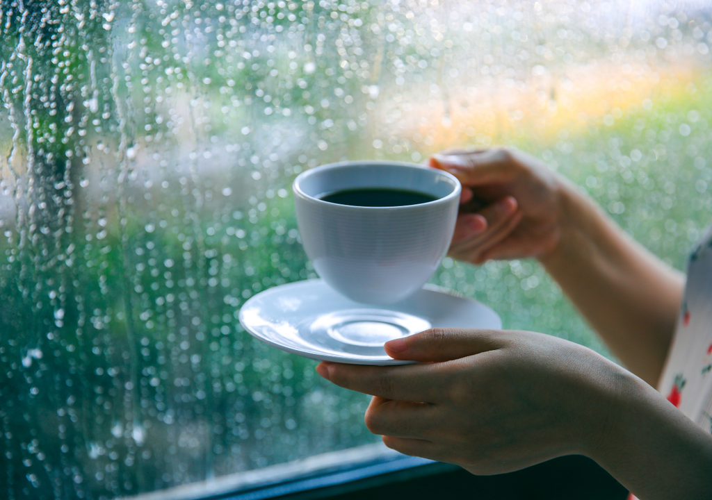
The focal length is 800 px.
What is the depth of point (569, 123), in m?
0.68
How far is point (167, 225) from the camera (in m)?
0.54
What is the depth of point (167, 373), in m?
0.57
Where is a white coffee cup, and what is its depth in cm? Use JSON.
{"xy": [375, 231], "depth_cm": 41.7}
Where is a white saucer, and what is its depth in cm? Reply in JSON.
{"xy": [353, 320], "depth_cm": 47.7}
